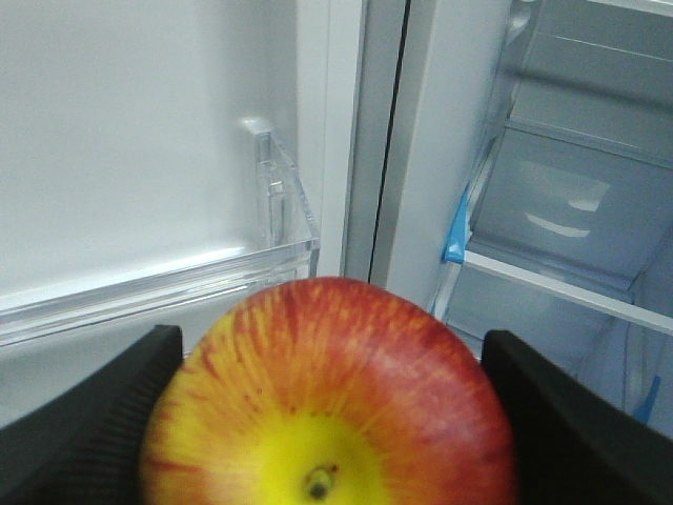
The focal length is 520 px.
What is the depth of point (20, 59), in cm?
18.6
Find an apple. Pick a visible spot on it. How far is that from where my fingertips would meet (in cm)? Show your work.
Where the fingertips would meet: pixel (334, 364), depth ≈ 12.0 cm
Apple: pixel (322, 358), depth ≈ 8.9 cm
Forward = object depth − fingertip depth = 8.9 − 12.0 = -3.1 cm
Right of the fingertips ≈ -0.2 cm
Down from the fingertips ≈ -0.9 cm
Distance = √(forward² + right² + down²) = √((-3.1)² + (-0.2)² + (-0.9)²) = 3.2 cm
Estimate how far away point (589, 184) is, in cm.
87.9
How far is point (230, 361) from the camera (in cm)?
9.0
